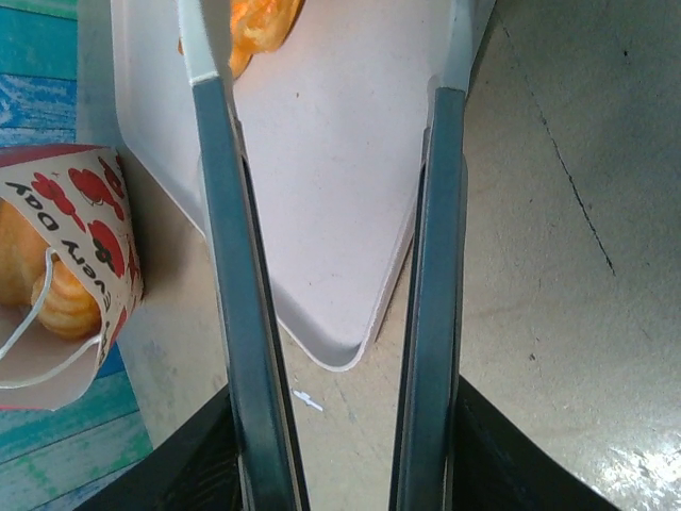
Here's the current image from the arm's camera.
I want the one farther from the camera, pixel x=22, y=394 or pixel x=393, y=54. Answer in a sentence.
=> Pixel x=22, y=394 is the farther one.
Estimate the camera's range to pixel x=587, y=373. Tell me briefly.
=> Maybe 0.134 metres.
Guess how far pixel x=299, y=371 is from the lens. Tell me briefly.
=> 0.272 metres, roughly.
